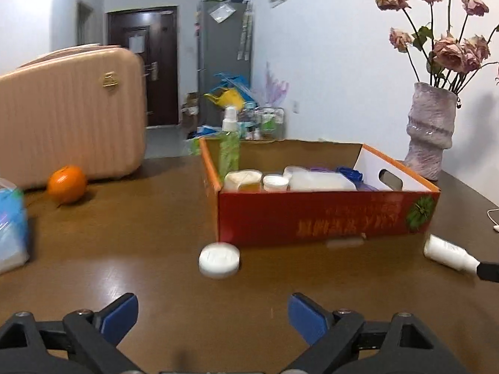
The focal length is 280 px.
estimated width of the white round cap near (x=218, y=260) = 1.6 in
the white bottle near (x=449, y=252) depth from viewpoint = 10.2 in
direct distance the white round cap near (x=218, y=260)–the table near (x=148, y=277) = 2.8 in
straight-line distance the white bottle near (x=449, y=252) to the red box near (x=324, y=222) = 7.2 in
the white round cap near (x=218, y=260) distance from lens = 10.8 in
